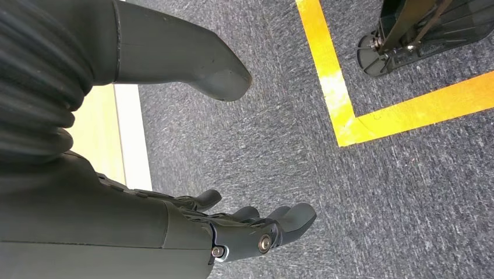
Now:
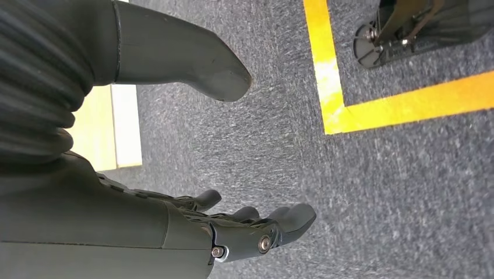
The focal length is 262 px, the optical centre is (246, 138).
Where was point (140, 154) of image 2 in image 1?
[150, 186]
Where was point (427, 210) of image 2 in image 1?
[459, 216]
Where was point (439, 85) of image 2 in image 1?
[451, 86]
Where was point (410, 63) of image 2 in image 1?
[417, 68]
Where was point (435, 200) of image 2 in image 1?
[466, 205]
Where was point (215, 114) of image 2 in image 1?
[223, 138]
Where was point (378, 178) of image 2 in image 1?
[401, 186]
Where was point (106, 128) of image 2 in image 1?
[114, 162]
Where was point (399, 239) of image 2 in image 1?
[433, 250]
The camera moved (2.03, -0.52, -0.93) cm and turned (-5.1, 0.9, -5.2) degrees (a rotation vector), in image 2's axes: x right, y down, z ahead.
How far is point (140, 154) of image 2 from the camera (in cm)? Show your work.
Match in image 1: (150, 186)
Lens distortion: small
Without the rotation = (150, 186) rotated by (5.1, -0.9, 5.2) degrees = (143, 153)
Parallax in x = 143 - 140 = 3 px, too small to triangulate
Depth ≈ 125.4 cm
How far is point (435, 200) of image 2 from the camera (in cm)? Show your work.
Match in image 1: (466, 205)
Lens distortion: small
Without the rotation = (466, 205) rotated by (5.1, -0.9, 5.2) degrees = (449, 199)
Parallax in x = 449 - 435 = 14 px
Pixels from centre = 449 - 246 = 203 px
Depth = (focal length × move right - pixels from centre × move ahead) / parallax = (262 × 2.03 - 203 × (-0.93)) / 14 = (531.86 - (-188.79)) / 14 = 720.65 / 14 = 51.5 cm
